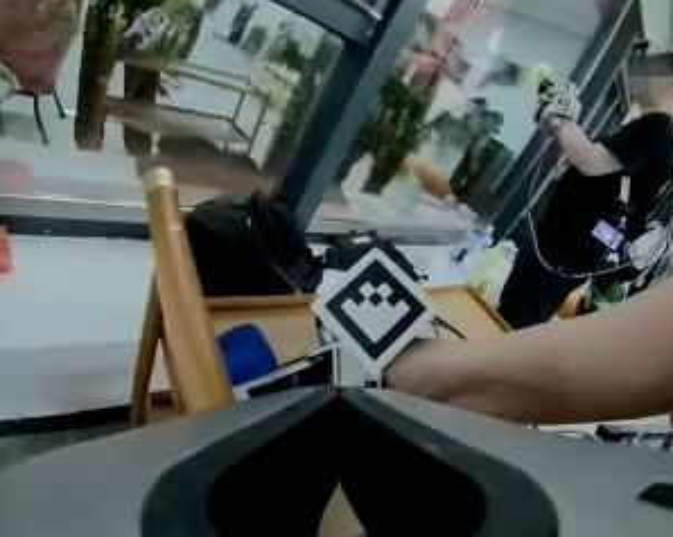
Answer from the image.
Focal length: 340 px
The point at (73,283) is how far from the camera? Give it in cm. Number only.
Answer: 57.9
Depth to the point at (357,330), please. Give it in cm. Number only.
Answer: 22.4
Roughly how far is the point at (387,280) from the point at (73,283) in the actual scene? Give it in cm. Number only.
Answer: 65.6
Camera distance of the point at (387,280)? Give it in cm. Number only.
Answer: 23.3
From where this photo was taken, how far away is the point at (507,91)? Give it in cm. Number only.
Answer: 134.2
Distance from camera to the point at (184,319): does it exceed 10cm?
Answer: Yes.
